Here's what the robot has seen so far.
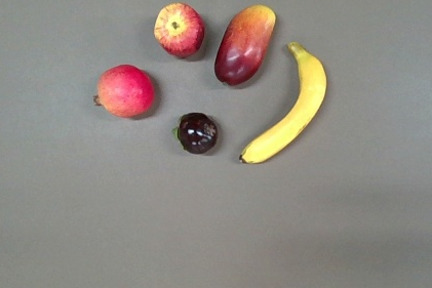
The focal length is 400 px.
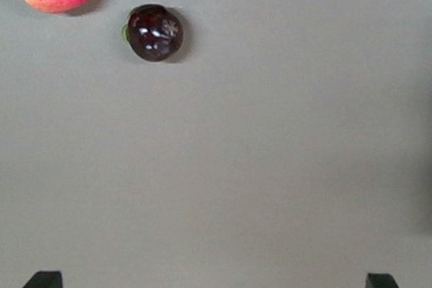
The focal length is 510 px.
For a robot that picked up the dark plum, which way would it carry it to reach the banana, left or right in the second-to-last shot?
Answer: Right.
